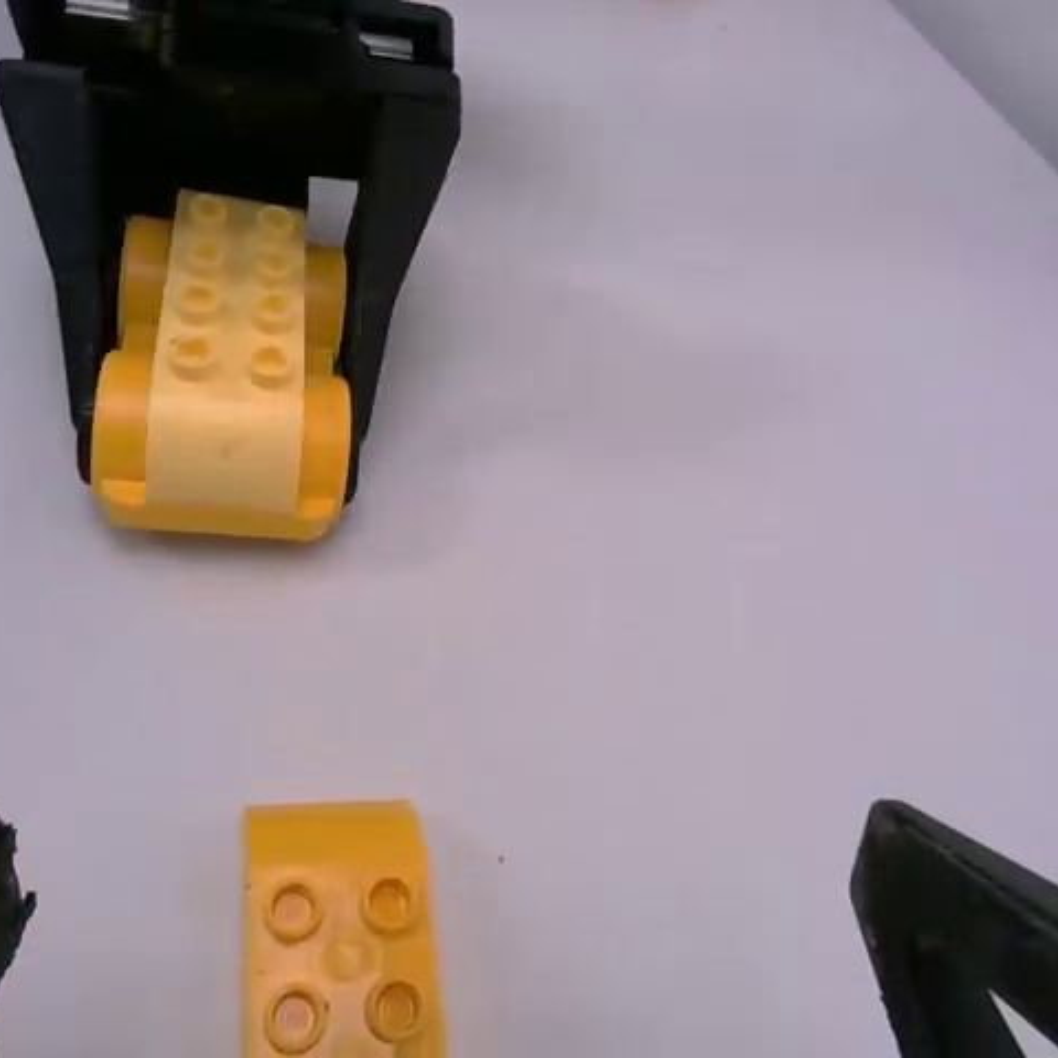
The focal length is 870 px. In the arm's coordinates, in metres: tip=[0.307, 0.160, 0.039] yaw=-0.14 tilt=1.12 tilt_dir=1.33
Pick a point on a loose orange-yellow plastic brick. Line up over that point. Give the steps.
Loose orange-yellow plastic brick: at (342, 926)
Where the gripper would land: (365, 967)
Error right in the picture ≈ -0.004 m
Error up in the picture ≈ 0.007 m
Picture right, in the arm's axes = (cos(yaw), sin(yaw)) = (cos(-0.14), sin(-0.14)) = (0.990, -0.140)
Picture up, in the arm's axes = (-sin(yaw), cos(yaw)) = (0.140, 0.990)
Move = error right · picture right + error up · picture up = -0.004 · (0.990, -0.140) + 0.007 · (0.140, 0.990) = (-0.003, 0.007) m
Target = tip + move = (0.307, 0.160) + (-0.003, 0.007) = (0.304, 0.167) m
Length of the move = √((-0.003)² + 0.007²) = 0.008 m
Already lined up (within 0.02 m)? 0.008 < 0.02, so yes
